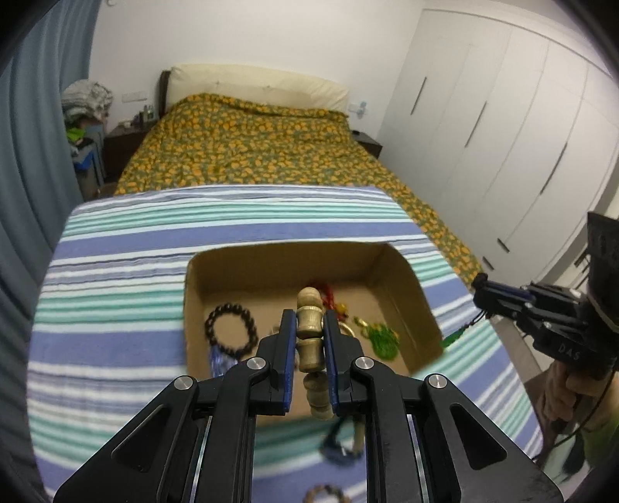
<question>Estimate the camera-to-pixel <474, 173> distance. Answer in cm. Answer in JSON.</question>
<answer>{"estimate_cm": 153.9}</answer>
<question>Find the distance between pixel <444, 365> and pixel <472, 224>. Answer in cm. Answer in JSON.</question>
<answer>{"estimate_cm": 180.3}</answer>
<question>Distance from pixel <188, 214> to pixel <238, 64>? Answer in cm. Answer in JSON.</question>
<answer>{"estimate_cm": 188.6}</answer>
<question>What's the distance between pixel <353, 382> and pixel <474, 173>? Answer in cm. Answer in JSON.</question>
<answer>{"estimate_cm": 212.5}</answer>
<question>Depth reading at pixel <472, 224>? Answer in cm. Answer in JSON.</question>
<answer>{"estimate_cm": 164.2}</answer>
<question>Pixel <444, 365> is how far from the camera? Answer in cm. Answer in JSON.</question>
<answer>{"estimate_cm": 32.3}</answer>
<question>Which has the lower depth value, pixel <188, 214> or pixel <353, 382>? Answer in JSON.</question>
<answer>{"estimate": "pixel <353, 382>"}</answer>
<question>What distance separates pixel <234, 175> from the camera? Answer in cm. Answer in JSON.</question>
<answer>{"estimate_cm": 111.5}</answer>
